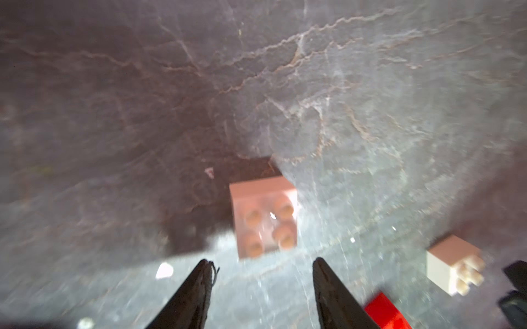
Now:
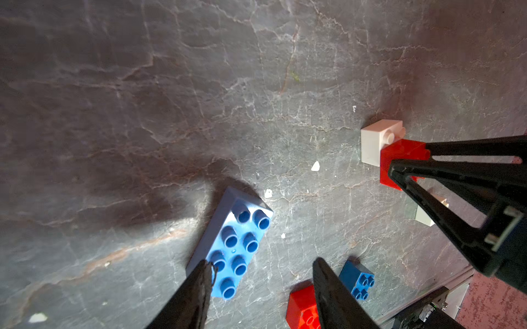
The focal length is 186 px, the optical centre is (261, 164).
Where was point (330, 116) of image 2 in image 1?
[159, 199]
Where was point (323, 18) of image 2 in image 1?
[54, 59]
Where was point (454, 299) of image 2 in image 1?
out of view
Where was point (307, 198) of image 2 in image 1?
hidden
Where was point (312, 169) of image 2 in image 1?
[158, 275]
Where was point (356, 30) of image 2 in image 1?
[153, 49]
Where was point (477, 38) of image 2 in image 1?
out of view
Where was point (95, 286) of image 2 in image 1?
out of view
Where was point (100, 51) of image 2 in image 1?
out of view
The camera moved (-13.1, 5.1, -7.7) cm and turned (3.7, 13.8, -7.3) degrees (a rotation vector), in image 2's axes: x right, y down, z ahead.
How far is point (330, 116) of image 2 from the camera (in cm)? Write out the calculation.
Match in image 1: (159, 199)
Lens distortion: small
With the camera's turn undone = (159, 199) rotated by (-3.7, -13.8, 7.3) degrees = (83, 200)
Shift in x = 83 - 330 = -247 px
Pixels from centre = 83 - 261 = -178 px
Depth = (focal length · move right - pixels from centre · move ahead) / shift = (186 · (-13.1) - (-178) · (-7.7)) / (-247) = (-2436.6 - 1370.6) / (-247) = -3807.2 / (-247) = 15.4 cm
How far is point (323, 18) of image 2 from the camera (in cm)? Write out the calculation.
Match in image 1: (54, 59)
Lens distortion: small, but non-square pixels can throw off triangulation
Depth ≈ 12.9 cm
